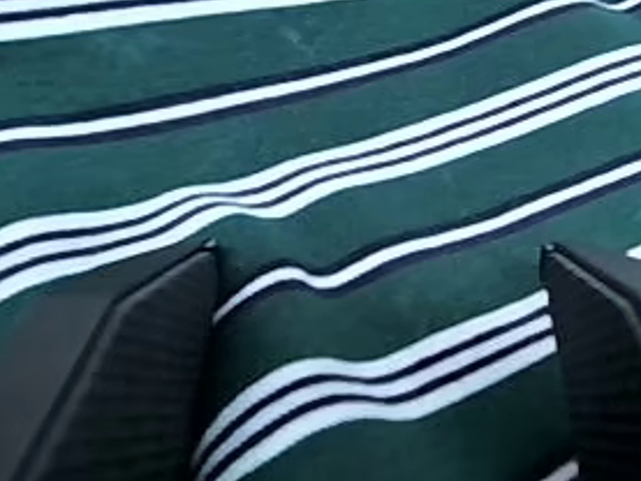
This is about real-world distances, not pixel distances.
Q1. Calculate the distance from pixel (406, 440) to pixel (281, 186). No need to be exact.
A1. 44 millimeters

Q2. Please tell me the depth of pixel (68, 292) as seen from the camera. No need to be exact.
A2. 77 millimeters

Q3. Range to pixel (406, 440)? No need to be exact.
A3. 89 millimeters

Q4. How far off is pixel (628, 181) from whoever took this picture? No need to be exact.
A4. 119 millimeters

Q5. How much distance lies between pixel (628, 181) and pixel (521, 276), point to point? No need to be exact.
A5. 31 millimeters

